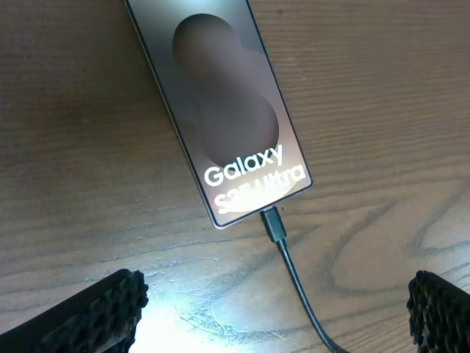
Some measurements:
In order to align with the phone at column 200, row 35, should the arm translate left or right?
left
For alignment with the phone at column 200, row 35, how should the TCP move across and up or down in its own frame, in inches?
1.9 inches left, 2.5 inches up
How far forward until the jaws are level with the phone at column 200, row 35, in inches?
6.0 inches
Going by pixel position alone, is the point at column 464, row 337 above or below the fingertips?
below
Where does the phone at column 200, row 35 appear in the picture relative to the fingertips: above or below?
above
